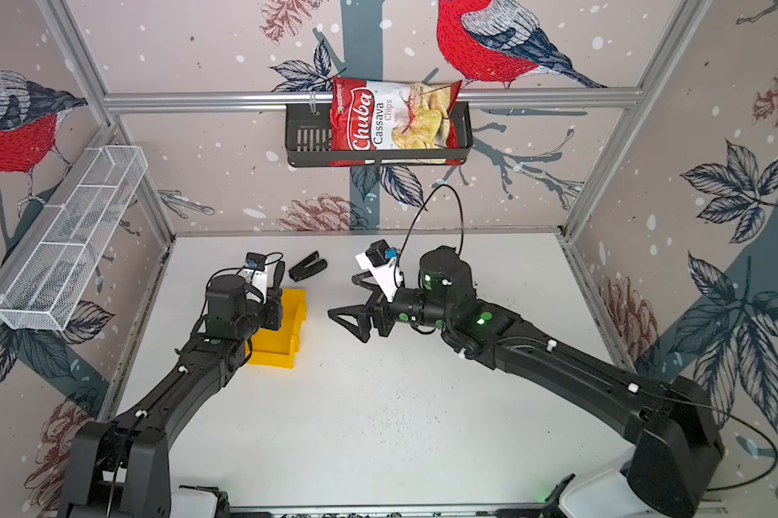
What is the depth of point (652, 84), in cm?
90.8
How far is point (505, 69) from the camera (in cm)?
92.6
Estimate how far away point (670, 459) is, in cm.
41.1
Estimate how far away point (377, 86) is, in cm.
87.1
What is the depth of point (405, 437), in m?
0.865
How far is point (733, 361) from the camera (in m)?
0.746
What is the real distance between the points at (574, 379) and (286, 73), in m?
0.821
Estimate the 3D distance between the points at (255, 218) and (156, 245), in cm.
30.7
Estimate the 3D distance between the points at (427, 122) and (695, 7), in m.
0.527
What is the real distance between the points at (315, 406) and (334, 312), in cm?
32.1
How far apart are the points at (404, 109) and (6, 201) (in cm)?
74.1
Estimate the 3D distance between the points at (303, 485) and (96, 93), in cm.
92.5
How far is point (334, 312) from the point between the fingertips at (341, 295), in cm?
5.7
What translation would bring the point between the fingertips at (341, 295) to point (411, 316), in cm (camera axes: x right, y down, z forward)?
10.9, 2.7, -8.3
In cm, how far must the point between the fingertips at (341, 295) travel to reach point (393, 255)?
14.8
